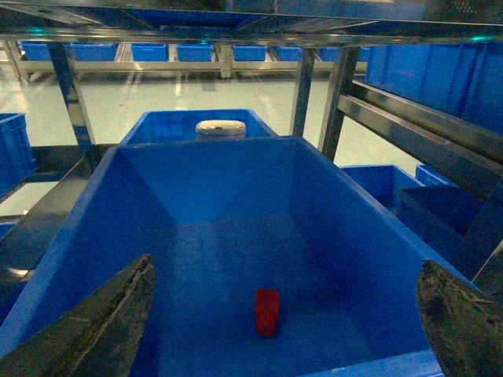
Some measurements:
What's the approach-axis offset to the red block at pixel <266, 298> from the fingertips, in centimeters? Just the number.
21.4
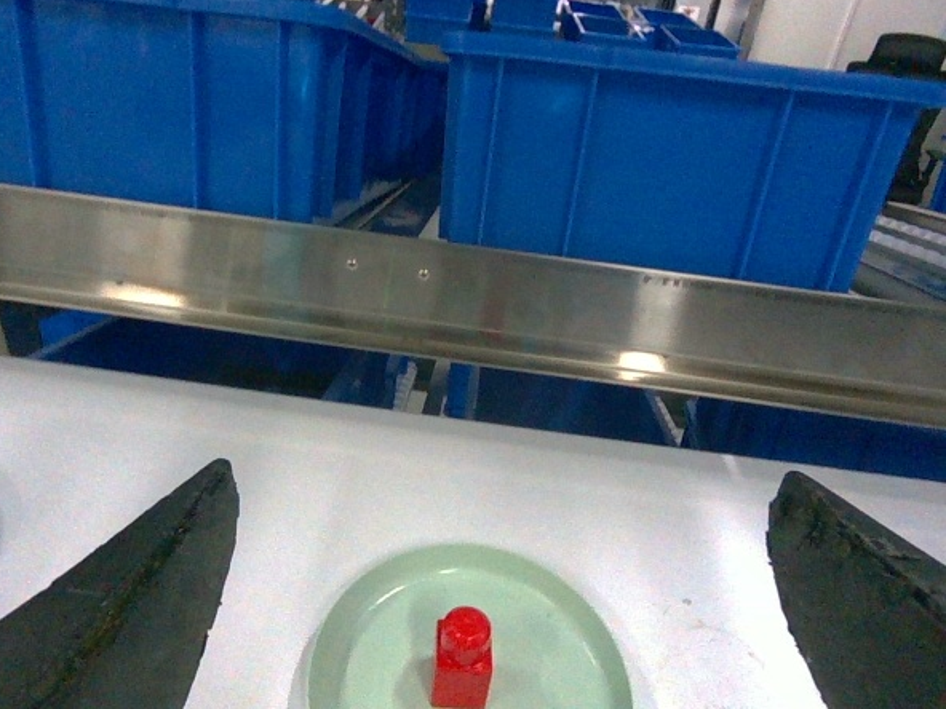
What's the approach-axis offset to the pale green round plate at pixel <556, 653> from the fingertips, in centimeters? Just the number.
16.5
